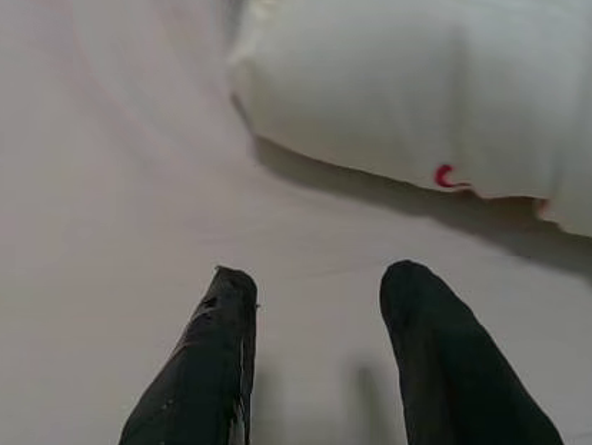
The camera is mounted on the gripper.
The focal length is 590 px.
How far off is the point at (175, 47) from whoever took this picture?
7.1 inches.
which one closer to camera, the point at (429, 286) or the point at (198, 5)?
The point at (429, 286).
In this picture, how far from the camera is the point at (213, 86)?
6.7 inches.
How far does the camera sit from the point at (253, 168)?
6.1 inches.
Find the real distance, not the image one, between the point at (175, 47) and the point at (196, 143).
1.6 inches.
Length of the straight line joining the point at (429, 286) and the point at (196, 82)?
4.2 inches.
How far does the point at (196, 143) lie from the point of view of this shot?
6.3 inches.
